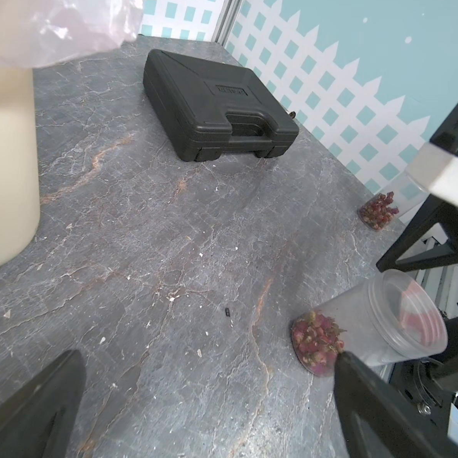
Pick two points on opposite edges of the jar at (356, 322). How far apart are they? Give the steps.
Actual span ≈ 13.3 cm
Endpoints: (291, 336), (436, 307)
Span in the image = √((436 − 291)² + (336 − 307)²) = 148 px
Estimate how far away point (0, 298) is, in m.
0.210
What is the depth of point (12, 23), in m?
0.075
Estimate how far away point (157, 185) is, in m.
0.344
